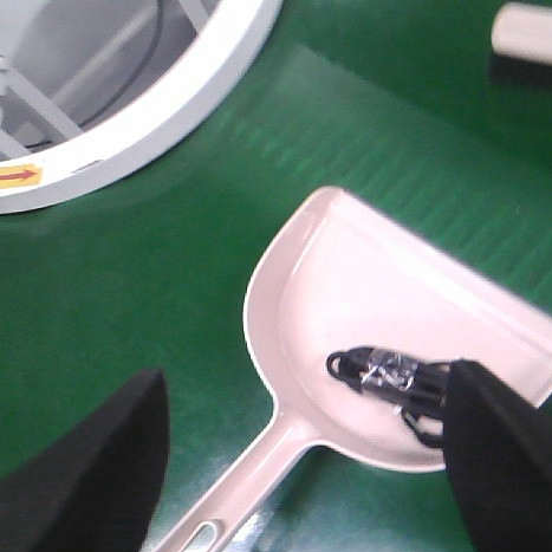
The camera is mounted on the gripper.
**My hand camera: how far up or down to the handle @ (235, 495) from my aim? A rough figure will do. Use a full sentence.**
Measured in the wrist cam image, the handle @ (235, 495)'s vertical distance from the end effector's aim line is 195mm down.

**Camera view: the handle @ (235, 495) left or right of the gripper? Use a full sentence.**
Relative to my fingers, the handle @ (235, 495) is on my left.

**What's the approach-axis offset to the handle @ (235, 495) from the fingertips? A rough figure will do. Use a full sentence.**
In the gripper's forward direction, the gap from the tips to the handle @ (235, 495) measures 180mm.

